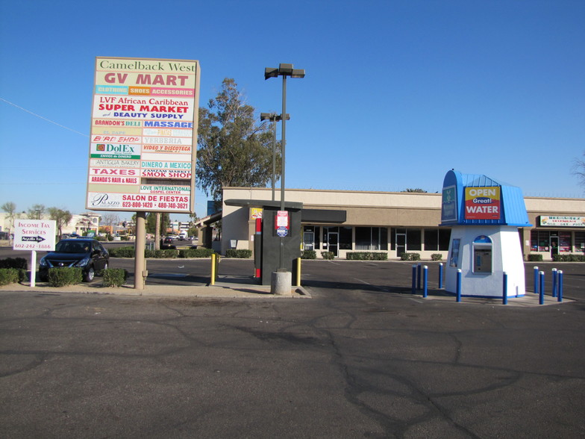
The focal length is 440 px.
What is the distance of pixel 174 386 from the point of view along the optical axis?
5516mm

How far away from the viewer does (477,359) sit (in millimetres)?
7094

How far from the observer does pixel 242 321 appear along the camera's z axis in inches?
384

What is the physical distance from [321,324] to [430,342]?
2383 mm

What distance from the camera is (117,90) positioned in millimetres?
14484

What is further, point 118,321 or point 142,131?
point 142,131

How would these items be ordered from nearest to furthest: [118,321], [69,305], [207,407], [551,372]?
[207,407] → [551,372] → [118,321] → [69,305]

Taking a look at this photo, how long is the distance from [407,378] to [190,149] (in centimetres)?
1071

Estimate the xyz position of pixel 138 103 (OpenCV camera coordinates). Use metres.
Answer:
(-5.02, -3.78, 14.46)

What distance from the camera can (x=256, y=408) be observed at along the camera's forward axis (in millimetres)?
4867

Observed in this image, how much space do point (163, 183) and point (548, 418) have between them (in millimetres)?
12440

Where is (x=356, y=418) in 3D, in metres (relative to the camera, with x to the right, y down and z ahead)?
(0.67, 2.09, 4.67)

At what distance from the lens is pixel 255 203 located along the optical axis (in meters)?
16.0

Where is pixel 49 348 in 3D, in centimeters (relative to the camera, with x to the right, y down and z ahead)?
(-389, 206, 711)

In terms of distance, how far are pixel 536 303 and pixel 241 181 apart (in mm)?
40879

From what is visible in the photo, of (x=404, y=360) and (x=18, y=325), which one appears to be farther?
(x=18, y=325)

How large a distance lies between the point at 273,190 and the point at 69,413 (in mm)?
22558

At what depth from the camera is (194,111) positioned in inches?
570

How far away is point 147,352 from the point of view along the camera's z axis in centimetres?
704

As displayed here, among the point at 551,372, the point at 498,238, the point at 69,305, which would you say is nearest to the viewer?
the point at 551,372

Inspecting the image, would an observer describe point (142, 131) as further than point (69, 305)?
Yes

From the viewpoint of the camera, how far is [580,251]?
139 feet

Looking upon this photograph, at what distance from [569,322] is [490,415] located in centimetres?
714
